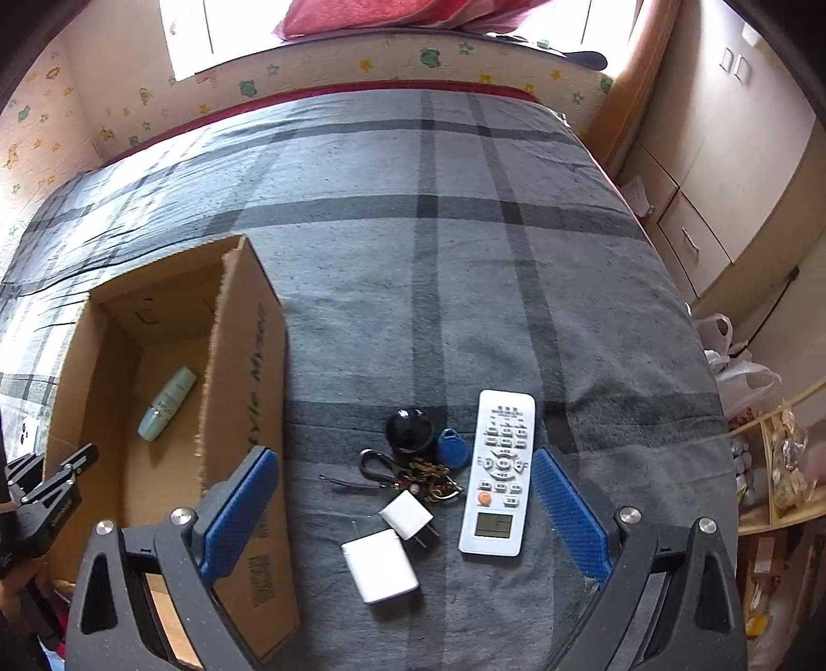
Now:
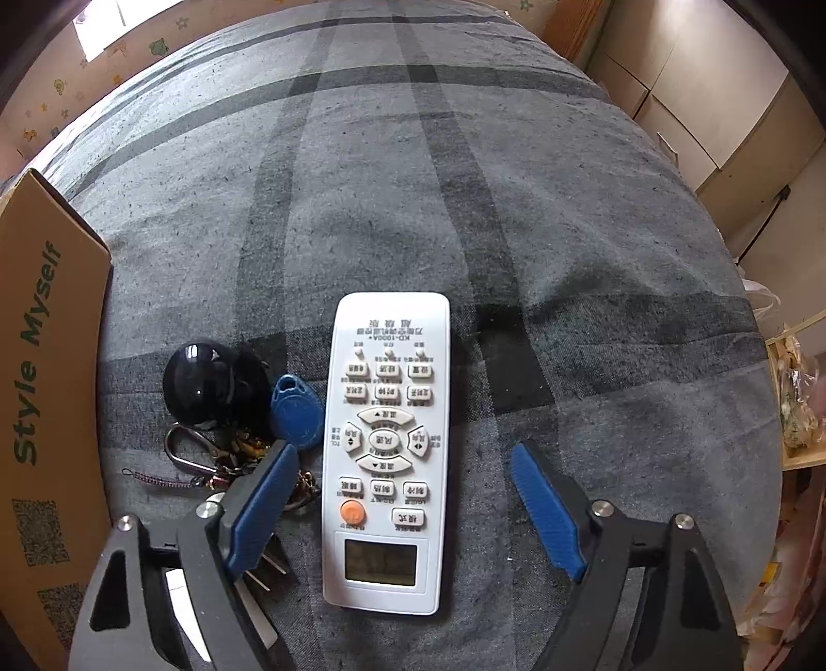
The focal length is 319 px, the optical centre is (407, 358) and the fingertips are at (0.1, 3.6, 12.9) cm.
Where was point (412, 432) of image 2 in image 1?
[516, 460]
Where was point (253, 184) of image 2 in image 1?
[410, 299]
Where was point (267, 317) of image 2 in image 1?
[435, 396]
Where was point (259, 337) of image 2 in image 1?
[431, 406]
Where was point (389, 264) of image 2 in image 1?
[502, 374]
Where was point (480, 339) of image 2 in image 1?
[544, 419]
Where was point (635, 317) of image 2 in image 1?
[626, 410]
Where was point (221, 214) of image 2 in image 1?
[391, 317]
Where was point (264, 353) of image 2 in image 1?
[433, 416]
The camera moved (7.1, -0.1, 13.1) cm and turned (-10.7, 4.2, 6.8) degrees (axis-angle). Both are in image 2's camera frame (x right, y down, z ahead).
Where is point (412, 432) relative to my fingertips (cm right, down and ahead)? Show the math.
Same point in image 1: (516, 460)
Lens distortion: too large to triangulate
Estimated depth: about 11.2 cm
Right of the camera = (x - centre x) * depth / focal length = (412 - 407) * 11.2 / 319 = 0.2 cm
Down from the camera = (y - centre y) * depth / focal length = (432 - 358) * 11.2 / 319 = 2.6 cm
Offset = (right, down, depth) - fingertips = (0.2, 2.6, 11.2) - (0.1, 3.6, 12.9) = (0.1, -1.0, -1.7) cm
Between the fingers? maybe
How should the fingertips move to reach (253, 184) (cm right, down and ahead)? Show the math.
Same point in image 1: (410, 299)
Lens distortion: too large to triangulate
Estimated depth: about 16.8 cm
Right of the camera: about -10.0 cm
Down from the camera: about -11.4 cm
Offset = (right, down, depth) - fingertips = (-10.0, -11.4, 16.8) - (0.1, 3.6, 12.9) = (-10.1, -15.0, 3.9) cm
Between the fingers? no
